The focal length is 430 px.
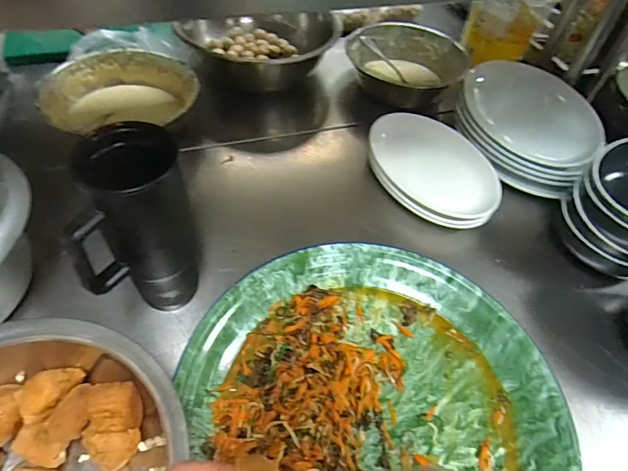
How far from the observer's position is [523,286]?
2.227 ft

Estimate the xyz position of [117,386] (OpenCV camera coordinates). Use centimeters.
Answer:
(-19.0, 14.6, 41.7)

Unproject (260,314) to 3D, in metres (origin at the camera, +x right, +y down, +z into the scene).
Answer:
(-0.071, 0.104, 0.569)

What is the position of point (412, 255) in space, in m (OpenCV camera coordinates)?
(0.141, 0.029, 0.617)

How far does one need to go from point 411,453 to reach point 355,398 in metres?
0.083

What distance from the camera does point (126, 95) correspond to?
82.1 centimetres

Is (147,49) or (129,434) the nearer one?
(129,434)

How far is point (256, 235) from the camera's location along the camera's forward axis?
680 millimetres

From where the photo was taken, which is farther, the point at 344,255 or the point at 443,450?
the point at 344,255

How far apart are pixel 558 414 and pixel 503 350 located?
92 mm

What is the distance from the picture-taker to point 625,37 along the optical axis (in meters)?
0.899

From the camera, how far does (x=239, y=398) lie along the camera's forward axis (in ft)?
1.638

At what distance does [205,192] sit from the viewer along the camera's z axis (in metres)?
0.678

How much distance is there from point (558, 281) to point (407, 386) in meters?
0.355

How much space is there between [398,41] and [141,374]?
3.074 ft

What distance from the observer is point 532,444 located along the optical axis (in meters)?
0.495

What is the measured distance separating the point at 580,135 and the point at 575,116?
1.82 inches

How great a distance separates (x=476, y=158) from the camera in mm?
744

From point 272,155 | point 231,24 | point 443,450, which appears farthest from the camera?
point 231,24

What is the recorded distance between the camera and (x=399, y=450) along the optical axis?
481mm

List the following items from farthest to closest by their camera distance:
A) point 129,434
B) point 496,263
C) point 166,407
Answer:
point 496,263 → point 129,434 → point 166,407

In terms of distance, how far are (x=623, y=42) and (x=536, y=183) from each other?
0.463 metres

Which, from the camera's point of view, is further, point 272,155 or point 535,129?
point 535,129
